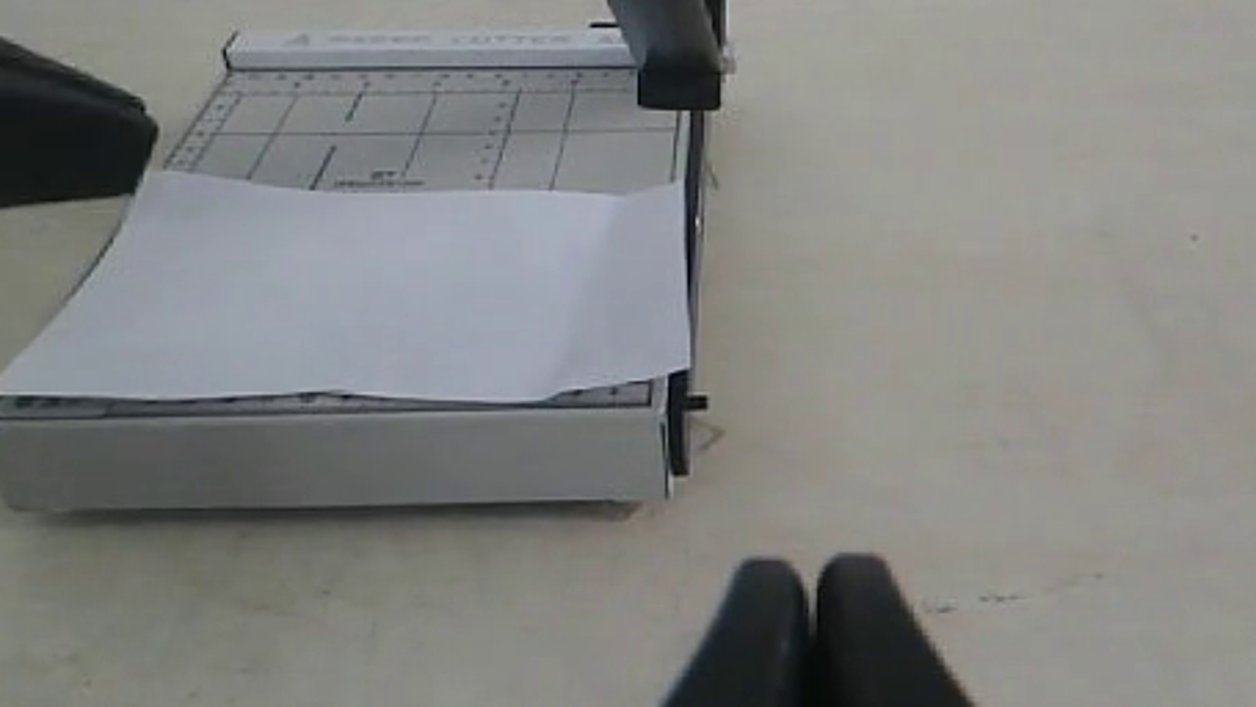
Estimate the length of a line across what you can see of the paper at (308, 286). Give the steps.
True size ~ 17.8 cm
Edge pixels: (82, 285), (686, 290)
Apparent size = sqrt((686 - 82)**2 + (290 - 285)**2) = 604 px
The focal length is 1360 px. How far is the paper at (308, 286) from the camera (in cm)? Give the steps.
Distance from the camera = focal length * true size / apparent size = 1360 * 17.8 / 604 = 40.1 cm
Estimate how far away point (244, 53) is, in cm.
51.7
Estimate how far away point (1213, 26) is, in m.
0.641
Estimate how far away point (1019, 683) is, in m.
0.337
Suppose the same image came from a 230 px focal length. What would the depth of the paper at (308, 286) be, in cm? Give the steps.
Distance from the camera = focal length * true size / apparent size = 230 * 17.8 / 604 = 6.8 cm
